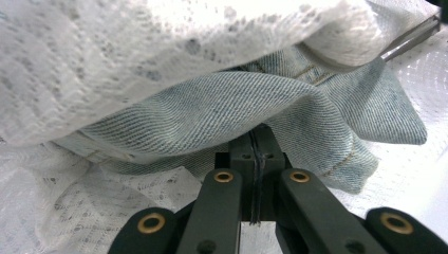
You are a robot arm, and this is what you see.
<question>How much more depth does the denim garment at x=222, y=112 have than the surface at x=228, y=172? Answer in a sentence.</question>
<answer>The denim garment at x=222, y=112 is farther from the camera than the surface at x=228, y=172 by 25 mm.</answer>
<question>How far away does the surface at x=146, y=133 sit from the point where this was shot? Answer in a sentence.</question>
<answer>Relative to the camera, the surface at x=146, y=133 sits at a depth of 90 mm.</answer>
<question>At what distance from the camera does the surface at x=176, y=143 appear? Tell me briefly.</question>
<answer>The surface at x=176, y=143 sits 95 mm from the camera.</answer>
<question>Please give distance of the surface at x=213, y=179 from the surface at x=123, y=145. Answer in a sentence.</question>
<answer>The segment joining the surface at x=213, y=179 and the surface at x=123, y=145 has a length of 42 mm.</answer>
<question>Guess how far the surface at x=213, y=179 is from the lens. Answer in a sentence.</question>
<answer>The surface at x=213, y=179 has a depth from the camera of 70 mm.</answer>
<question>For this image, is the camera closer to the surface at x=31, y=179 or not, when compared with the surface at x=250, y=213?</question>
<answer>Nope</answer>
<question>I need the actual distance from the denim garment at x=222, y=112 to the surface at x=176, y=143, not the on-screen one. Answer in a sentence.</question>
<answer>In the real scene, the denim garment at x=222, y=112 and the surface at x=176, y=143 are separated by 23 mm, point to point.</answer>
